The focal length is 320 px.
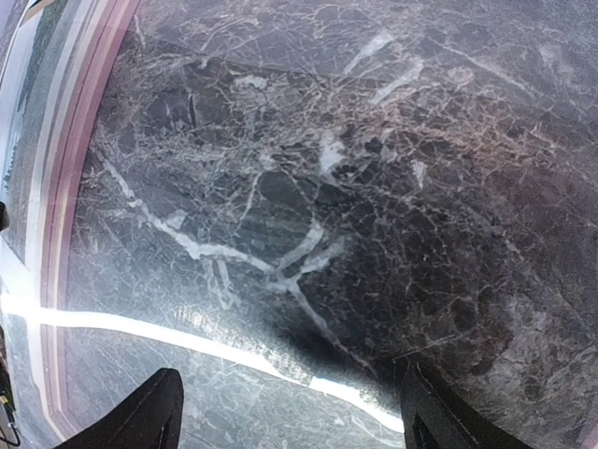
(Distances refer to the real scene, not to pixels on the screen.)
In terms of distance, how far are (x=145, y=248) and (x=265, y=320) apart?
0.073 m

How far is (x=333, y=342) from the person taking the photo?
0.355 feet

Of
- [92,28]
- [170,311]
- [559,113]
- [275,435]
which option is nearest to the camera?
[559,113]

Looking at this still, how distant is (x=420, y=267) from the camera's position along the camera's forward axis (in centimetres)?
9.6

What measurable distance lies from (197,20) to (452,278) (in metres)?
0.160

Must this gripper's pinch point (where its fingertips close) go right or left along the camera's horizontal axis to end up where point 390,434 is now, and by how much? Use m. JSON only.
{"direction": "right", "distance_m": 0.037}

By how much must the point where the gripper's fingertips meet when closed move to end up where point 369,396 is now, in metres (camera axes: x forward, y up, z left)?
(0.009, -0.010, -0.028)

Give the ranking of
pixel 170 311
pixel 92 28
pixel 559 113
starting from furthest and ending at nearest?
pixel 92 28 > pixel 170 311 > pixel 559 113

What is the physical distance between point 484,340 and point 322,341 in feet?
0.185

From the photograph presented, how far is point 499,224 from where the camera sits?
0.277 feet

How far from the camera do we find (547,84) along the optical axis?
0.074 metres

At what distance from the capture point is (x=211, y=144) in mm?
129

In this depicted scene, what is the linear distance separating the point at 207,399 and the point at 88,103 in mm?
187

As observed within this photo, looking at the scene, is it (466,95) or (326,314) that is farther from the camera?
(326,314)

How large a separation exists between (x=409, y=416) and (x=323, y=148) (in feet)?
0.310

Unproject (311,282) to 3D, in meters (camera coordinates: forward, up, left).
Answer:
(0.111, -0.020, -0.007)

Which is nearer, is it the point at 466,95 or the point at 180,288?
the point at 466,95

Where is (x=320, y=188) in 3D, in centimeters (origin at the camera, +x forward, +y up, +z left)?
(10.9, 1.3, -1.0)

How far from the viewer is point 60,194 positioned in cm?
18.2

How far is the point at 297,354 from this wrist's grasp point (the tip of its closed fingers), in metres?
0.021

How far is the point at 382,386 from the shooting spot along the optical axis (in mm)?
100

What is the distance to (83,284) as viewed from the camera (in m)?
0.178

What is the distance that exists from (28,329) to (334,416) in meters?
0.301

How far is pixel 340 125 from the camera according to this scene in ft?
0.346

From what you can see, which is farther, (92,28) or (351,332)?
(92,28)

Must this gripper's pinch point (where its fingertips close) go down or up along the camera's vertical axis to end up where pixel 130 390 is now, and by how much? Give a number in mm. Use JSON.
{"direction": "down", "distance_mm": 49}

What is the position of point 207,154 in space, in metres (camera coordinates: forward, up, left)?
(0.130, 0.030, 0.035)
